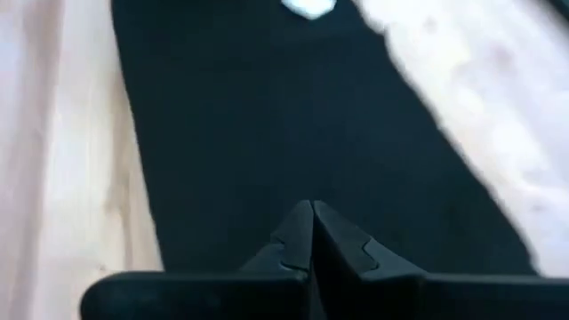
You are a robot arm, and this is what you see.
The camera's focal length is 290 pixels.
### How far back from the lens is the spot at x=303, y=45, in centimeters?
24.4 centimeters.

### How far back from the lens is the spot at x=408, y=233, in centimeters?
19.1 centimeters.

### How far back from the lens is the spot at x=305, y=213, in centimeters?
9.0 centimeters.

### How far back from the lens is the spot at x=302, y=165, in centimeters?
19.6 centimeters.

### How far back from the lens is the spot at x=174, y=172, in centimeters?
17.9 centimeters.

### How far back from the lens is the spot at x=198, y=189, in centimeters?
17.7 centimeters.

